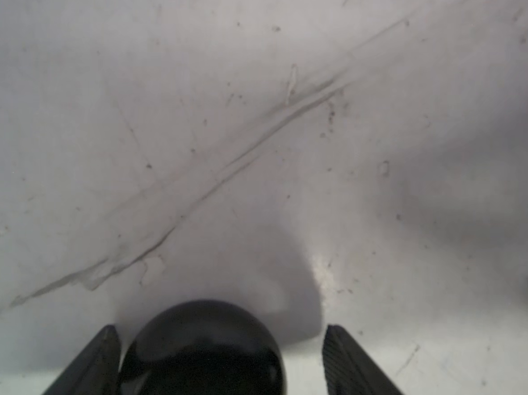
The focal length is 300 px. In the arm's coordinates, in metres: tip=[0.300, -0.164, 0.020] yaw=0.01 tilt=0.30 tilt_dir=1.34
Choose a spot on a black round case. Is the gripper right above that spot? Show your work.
Black round case: at (200, 372)
Going straight down, the gripper lands at: (226, 343)
Gap right in the picture ~ -0.008 m
Gap up in the picture ~ 0.003 m
Picture right, in the arm's axes = (cos(yaw), sin(yaw)) = (cos(0.01), sin(0.01)) = (1.000, 0.010)
Picture up, in the arm's axes = (-sin(yaw), cos(yaw)) = (-0.010, 1.000)
Move = gap right * picture right + gap up * picture up = -0.008 * (1.000, 0.010) + 0.003 * (-0.010, 1.000) = (-0.008, 0.003) m
Goal = tip + move = (0.300, -0.164) + (-0.008, 0.003) = (0.292, -0.161) m
Length of the move = sqrt((-0.008)**2 + 0.003**2) = 0.009 m
Lined up (within 0.02 m)? 0.009 < 0.02, so yes
